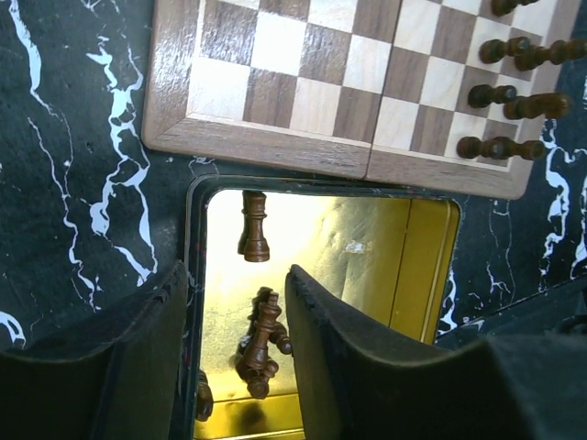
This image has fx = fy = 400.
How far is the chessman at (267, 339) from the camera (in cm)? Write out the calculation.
Actual size ≈ 6.4 cm
Endpoints: (250, 393), (278, 306)
Size in pixels = √((278 − 250)² + (393 − 306)²) = 91 px
Distance from the camera = focal length × actual size ÷ size in pixels = 400 × 6.4 ÷ 91 = 28.1 cm
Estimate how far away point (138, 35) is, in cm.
22.9
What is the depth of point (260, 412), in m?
0.29
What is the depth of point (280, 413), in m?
0.29
